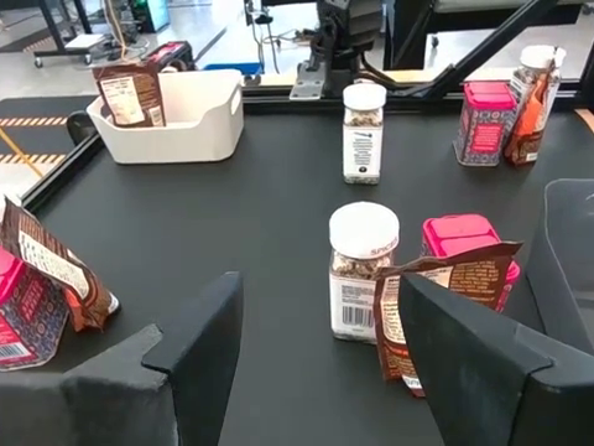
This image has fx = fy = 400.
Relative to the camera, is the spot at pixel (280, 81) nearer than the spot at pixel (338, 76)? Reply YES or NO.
NO
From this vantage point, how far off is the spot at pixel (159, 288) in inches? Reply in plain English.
Approximately 14.8 inches.
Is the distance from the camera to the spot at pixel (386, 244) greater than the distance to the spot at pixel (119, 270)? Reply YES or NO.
NO
